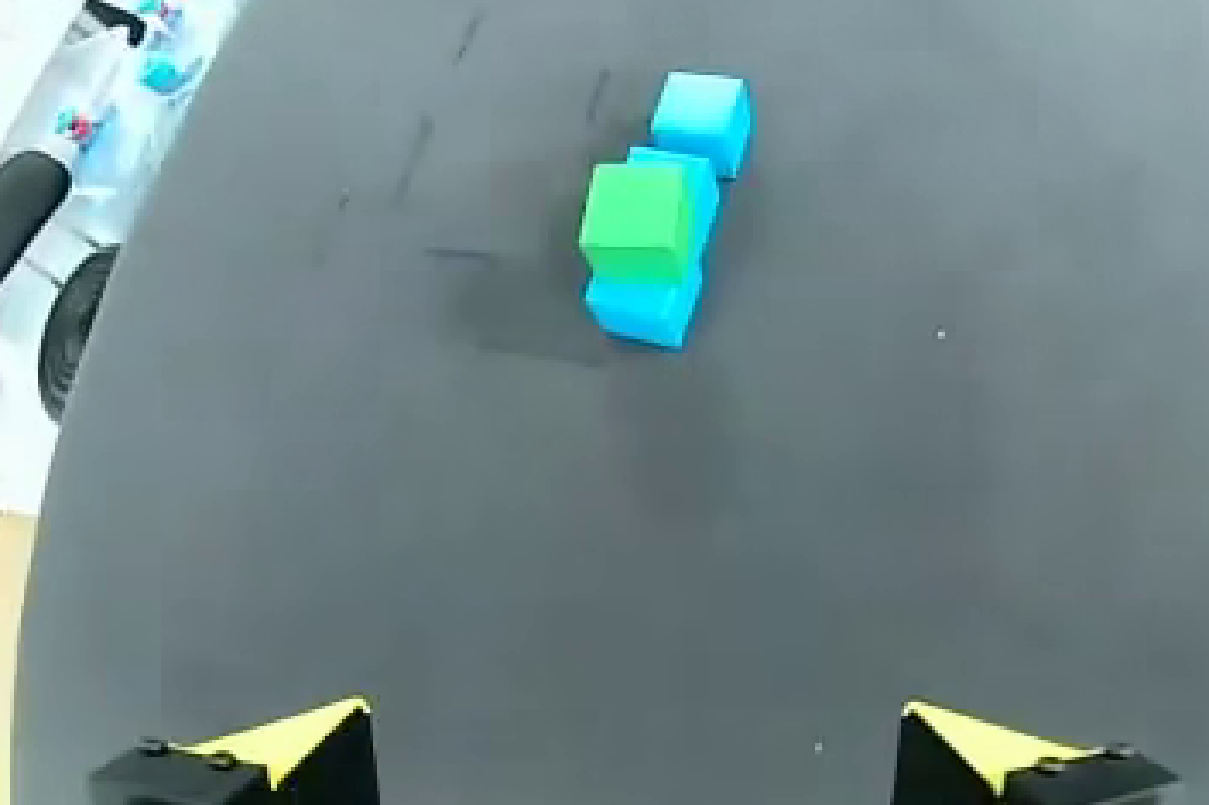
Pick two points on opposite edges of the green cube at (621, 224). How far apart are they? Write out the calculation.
Real span: about 3.3 cm
Edge pixels: (583, 224), (690, 224)
Span in pixels = 690 - 583 = 107 px
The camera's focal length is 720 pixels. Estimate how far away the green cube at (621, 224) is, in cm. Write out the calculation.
Distance from the camera = focal length * real span / span in pixels = 720 * 3.3 / 107 = 22.2 cm
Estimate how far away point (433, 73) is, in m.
0.321
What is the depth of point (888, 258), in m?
0.251
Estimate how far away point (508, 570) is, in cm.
26.0
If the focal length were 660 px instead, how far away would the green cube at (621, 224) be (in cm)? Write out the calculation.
Distance from the camera = focal length * real span / span in pixels = 660 * 3.3 / 107 = 20.4 cm
